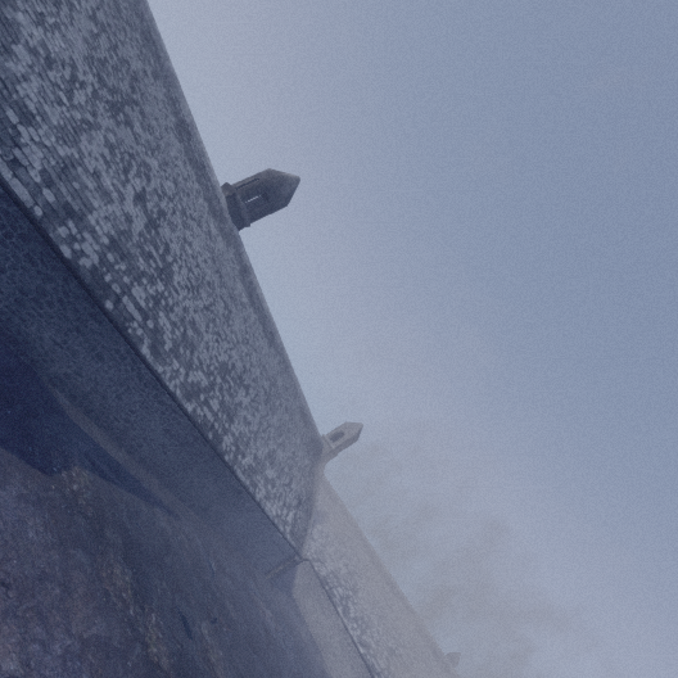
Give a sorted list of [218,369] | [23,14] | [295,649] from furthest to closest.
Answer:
[295,649] → [218,369] → [23,14]

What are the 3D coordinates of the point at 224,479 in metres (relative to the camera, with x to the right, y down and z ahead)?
(-6.08, 7.39, 20.88)

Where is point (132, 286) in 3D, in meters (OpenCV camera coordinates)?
(-7.09, -1.72, 14.07)

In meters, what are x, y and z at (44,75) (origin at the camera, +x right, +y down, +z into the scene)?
(-7.76, -6.85, 11.15)

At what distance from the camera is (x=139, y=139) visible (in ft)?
47.9

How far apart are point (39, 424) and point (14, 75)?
885 centimetres

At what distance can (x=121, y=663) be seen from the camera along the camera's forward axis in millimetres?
8419

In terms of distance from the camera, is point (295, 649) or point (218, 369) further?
point (295, 649)

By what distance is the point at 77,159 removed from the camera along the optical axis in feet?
39.6

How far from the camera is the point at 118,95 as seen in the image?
13708mm

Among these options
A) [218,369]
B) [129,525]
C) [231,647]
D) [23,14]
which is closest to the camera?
[23,14]

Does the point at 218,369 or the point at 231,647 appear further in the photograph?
the point at 218,369

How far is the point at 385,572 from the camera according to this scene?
42.5 m

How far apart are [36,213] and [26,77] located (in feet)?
10.8

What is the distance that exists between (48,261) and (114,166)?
3.93m

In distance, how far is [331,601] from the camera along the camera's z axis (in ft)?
117

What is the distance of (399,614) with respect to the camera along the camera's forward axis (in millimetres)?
38643

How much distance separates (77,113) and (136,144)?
243 cm

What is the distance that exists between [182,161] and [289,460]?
19.3 meters

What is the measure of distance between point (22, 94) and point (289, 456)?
23.0 metres

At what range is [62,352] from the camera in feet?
42.9

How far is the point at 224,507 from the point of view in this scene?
22.2 meters

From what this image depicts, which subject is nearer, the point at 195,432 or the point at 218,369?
the point at 195,432
